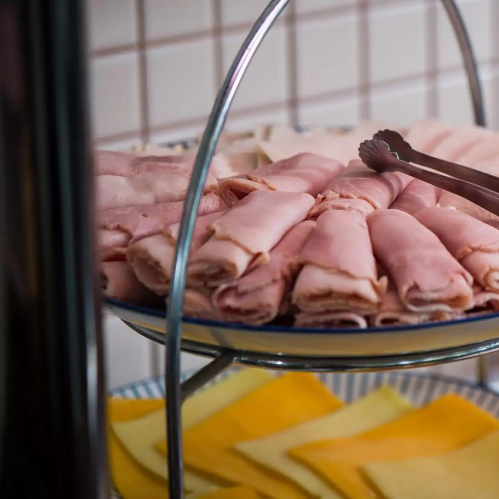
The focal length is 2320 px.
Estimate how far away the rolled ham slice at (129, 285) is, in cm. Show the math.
Edge pixels: (109, 261), (153, 307)
Physical size ≈ 4.1 cm
Size in pixels = √((153 - 109)² + (307 - 261)²) = 64 px
Distance from the camera = focal length · physical size / size in pixels = 2320 · 4.1 / 64 = 148.6 cm
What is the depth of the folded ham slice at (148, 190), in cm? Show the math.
Edge pixels: (96, 192), (188, 187)
Physical size ≈ 6.2 cm
Size in pixels = √((188 - 96)² + (192 - 187)²) = 92 px
Distance from the camera = focal length · physical size / size in pixels = 2320 · 6.2 / 92 = 156.3 cm
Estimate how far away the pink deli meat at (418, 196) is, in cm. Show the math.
Edge pixels: (401, 192), (437, 204)
Physical size ≈ 2.6 cm
Size in pixels = √((437 - 401)² + (204 - 192)²) = 38 px
Distance from the camera = focal length · physical size / size in pixels = 2320 · 2.6 / 38 = 158.7 cm
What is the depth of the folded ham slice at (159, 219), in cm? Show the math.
Edge pixels: (97, 229), (226, 207)
Physical size ≈ 8.5 cm
Size in pixels = √((226 - 97)² + (229 - 207)²) = 131 px
Distance from the camera = focal length · physical size / size in pixels = 2320 · 8.5 / 131 = 150.5 cm
